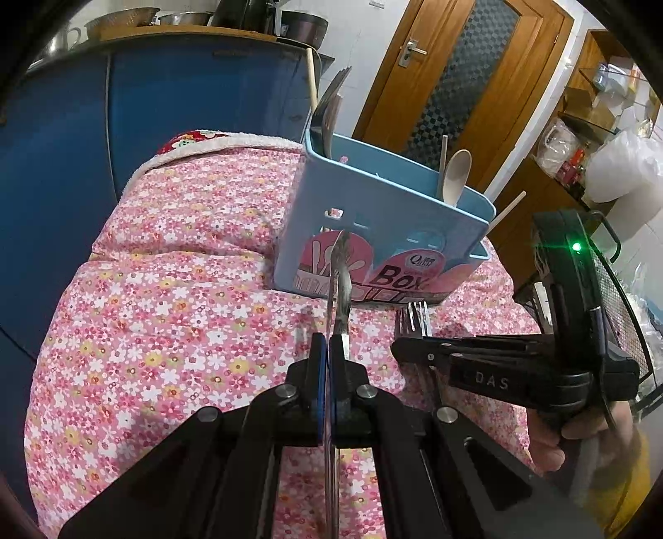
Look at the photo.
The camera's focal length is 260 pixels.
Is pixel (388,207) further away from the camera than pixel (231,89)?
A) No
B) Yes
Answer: A
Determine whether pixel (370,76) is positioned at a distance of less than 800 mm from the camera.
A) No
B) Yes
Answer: A
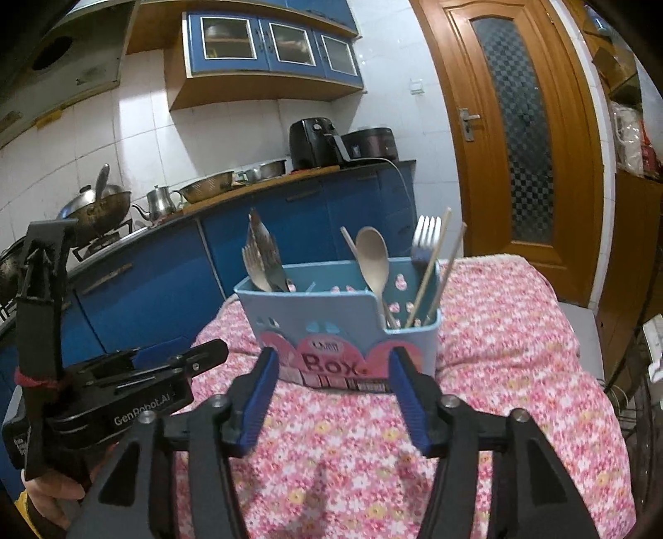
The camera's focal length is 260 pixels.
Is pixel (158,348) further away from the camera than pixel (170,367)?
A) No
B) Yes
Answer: B
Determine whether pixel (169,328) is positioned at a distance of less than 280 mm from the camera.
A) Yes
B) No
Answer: B
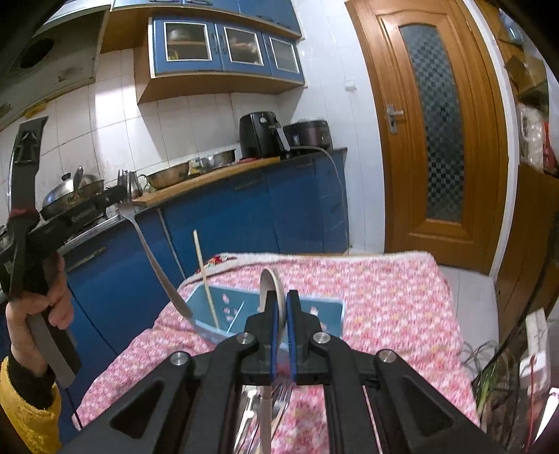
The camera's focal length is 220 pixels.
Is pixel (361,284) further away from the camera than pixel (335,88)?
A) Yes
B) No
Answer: B
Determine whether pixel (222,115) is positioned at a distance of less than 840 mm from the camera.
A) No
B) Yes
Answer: A
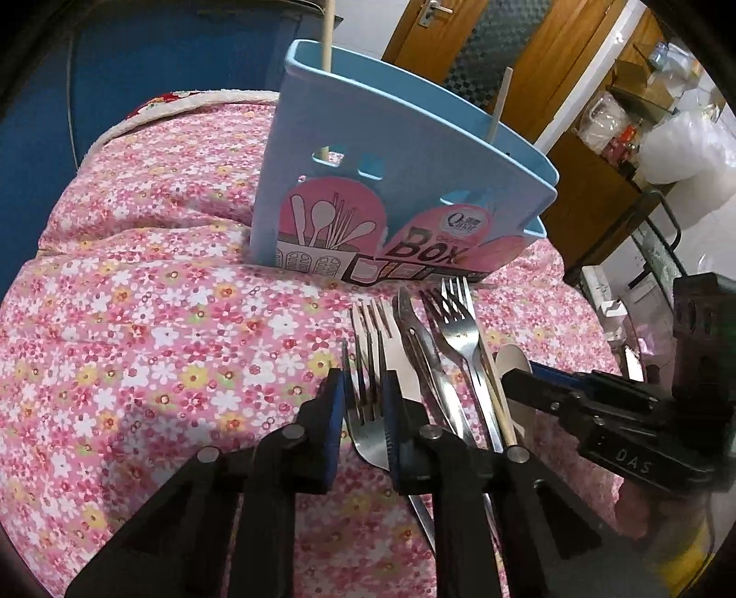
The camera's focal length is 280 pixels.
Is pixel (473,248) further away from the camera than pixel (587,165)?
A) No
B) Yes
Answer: A
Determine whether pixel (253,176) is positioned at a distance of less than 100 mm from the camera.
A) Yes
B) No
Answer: B
